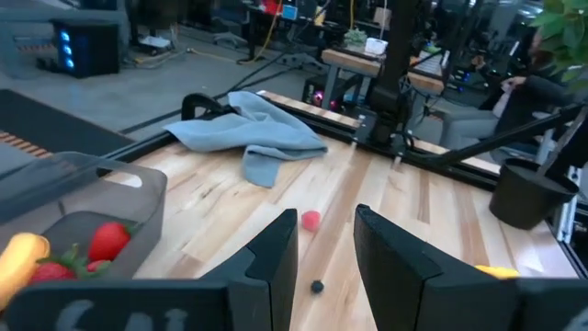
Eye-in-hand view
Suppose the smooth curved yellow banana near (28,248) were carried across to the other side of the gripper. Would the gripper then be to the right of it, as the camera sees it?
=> No
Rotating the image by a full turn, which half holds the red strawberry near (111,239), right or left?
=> Left
